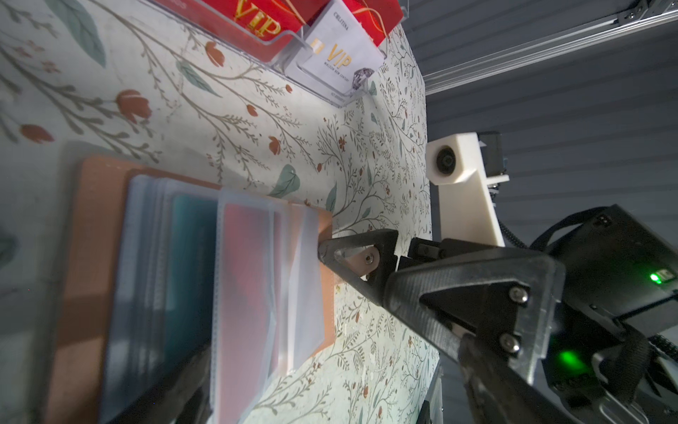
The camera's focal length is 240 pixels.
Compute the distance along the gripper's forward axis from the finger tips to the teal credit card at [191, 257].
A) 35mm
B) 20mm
B
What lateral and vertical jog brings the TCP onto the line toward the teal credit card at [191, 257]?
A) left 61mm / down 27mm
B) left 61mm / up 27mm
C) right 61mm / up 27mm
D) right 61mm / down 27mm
B
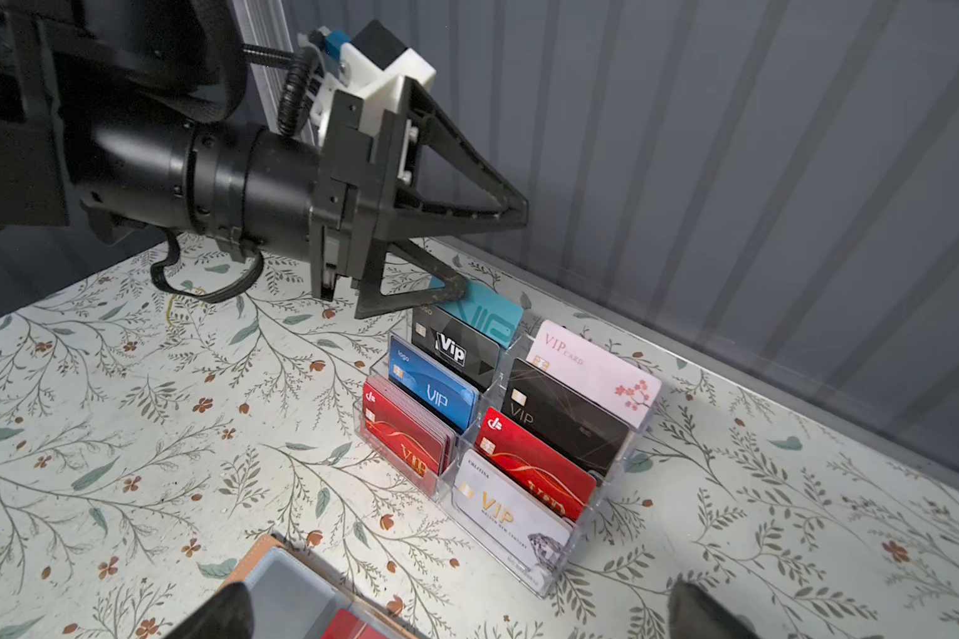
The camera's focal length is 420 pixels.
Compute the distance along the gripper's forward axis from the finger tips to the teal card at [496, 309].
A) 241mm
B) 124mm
A
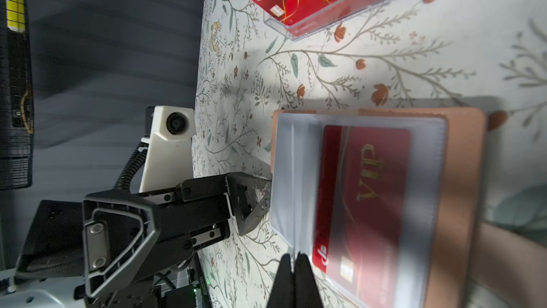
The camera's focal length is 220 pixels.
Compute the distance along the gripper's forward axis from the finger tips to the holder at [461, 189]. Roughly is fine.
6mm
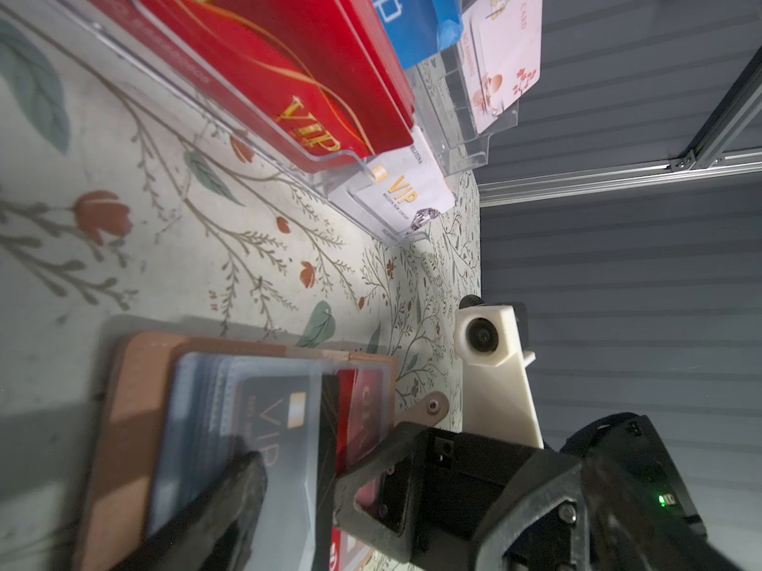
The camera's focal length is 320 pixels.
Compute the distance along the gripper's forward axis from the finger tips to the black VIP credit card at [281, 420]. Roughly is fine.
18mm
